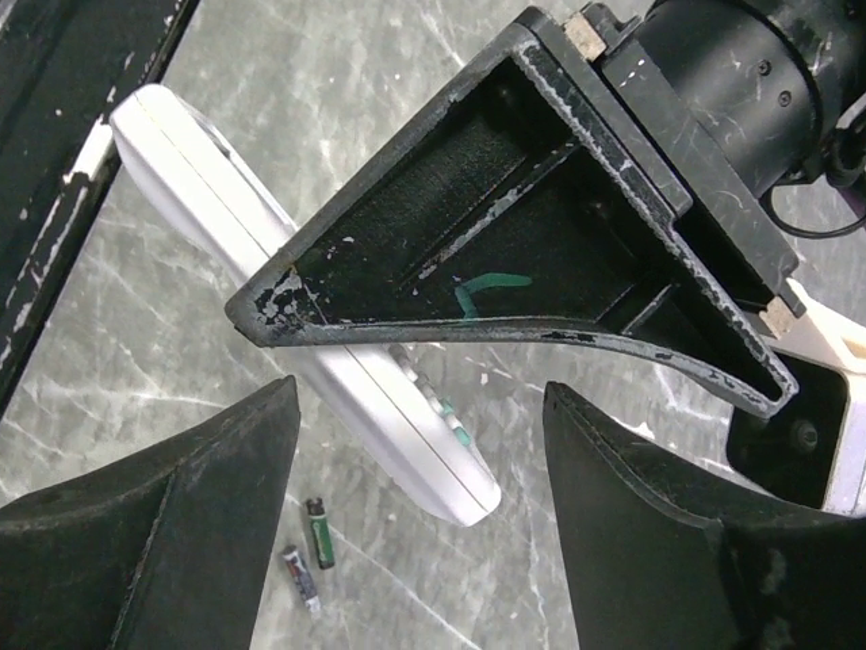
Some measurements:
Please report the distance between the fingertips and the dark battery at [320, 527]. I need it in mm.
238
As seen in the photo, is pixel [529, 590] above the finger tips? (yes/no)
No
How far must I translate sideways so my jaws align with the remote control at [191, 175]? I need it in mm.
47 left
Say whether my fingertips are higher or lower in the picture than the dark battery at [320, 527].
Higher
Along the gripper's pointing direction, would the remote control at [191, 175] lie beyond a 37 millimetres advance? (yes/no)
No
